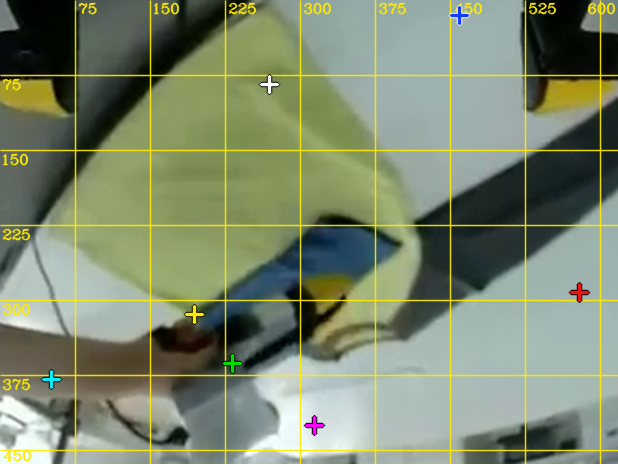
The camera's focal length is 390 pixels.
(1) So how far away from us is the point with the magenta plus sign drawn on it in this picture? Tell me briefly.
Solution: It's 92.5 centimeters away.
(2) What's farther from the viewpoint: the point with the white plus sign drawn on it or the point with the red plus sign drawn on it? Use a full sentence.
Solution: I'd go with the point with the red plus sign drawn on it.
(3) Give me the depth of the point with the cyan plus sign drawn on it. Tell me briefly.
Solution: About 24.3 centimeters from the camera.
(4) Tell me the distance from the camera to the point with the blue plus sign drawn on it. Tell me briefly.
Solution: Around 21.4 centimeters.
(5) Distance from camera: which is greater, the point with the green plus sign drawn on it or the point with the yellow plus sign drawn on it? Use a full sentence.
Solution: The point with the yellow plus sign drawn on it is further.
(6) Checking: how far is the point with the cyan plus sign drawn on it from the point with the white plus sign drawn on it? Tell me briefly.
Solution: I'd say 28.7 centimeters.
